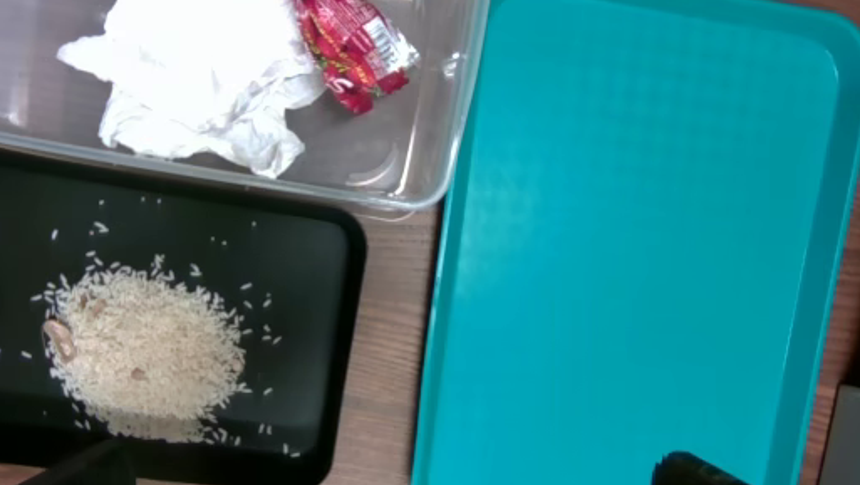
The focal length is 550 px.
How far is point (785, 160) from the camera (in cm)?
40.7
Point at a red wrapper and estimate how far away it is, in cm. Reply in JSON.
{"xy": [366, 54], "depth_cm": 34.1}
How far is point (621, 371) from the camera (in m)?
0.408
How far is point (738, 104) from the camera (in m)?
0.399
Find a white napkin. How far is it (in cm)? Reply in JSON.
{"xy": [202, 57], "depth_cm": 33.1}
